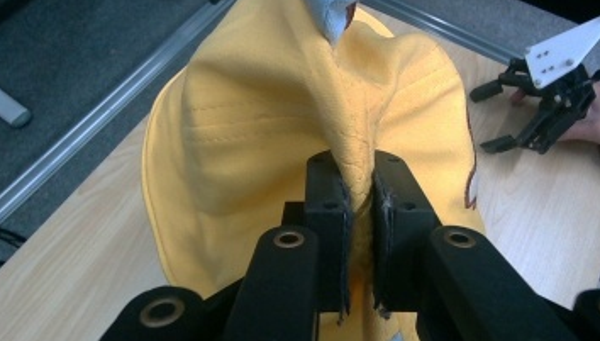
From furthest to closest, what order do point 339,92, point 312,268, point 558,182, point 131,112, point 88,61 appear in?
point 88,61
point 131,112
point 558,182
point 339,92
point 312,268

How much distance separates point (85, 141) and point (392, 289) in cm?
137.5

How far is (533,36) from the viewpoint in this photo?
132.8 centimetres

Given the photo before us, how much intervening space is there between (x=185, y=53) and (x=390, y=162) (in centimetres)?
141.7

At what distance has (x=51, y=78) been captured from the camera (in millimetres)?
1365

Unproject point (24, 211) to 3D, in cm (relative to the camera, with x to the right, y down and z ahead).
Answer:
(-83.6, 12.4, 115.5)

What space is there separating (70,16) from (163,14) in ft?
1.224

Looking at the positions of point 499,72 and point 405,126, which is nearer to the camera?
point 405,126

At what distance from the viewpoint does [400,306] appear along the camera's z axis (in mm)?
84

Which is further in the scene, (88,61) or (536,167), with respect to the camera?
(88,61)

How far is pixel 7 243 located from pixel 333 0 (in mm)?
1370

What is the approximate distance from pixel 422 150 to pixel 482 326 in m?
0.097

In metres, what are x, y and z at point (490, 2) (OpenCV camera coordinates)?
(0.754, -0.664, 1.407)

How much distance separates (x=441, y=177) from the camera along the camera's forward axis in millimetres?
140

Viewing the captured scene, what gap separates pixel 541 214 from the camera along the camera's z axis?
43.8 centimetres

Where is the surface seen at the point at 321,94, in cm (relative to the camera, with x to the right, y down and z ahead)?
(0.6, -2.0, 9.5)

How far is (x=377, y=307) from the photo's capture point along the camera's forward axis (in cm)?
8.7

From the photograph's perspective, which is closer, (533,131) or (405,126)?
(405,126)

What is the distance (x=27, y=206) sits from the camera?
45.72 inches

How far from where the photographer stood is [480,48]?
4.320 feet

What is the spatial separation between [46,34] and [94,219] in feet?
4.432

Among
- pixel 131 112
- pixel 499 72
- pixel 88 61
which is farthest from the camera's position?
pixel 88 61

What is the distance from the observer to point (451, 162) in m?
0.143
